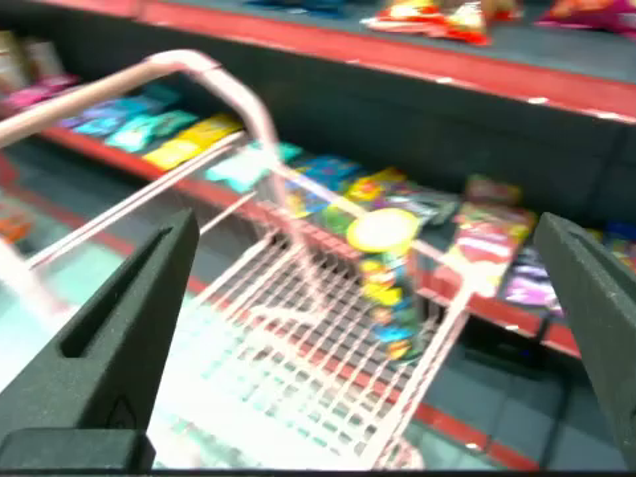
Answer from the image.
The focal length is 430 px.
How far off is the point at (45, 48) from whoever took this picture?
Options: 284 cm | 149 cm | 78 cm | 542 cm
149 cm
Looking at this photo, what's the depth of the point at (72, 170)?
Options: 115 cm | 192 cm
192 cm
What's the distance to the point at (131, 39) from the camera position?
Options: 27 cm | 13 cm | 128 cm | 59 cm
128 cm
